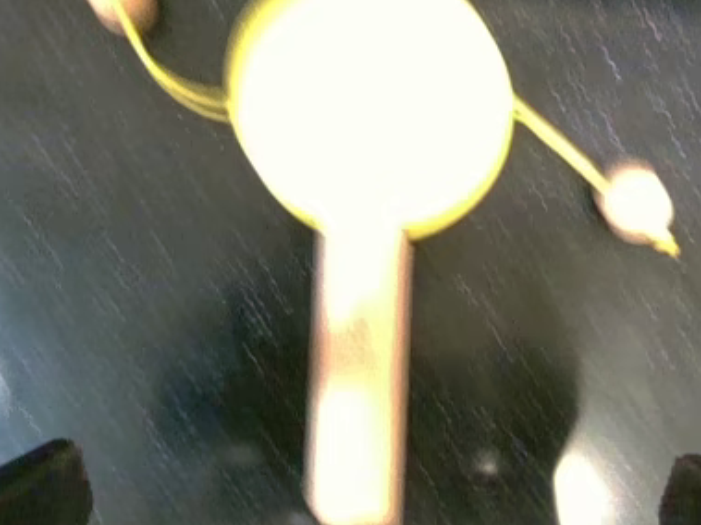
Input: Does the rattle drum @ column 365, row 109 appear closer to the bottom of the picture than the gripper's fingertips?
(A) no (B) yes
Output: (A)
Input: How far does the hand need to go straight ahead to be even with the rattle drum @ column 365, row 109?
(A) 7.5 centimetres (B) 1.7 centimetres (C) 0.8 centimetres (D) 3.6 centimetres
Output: (D)
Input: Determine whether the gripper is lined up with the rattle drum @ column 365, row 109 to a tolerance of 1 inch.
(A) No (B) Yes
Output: (A)
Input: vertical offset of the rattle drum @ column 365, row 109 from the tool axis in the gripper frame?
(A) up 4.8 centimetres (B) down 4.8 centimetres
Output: (A)
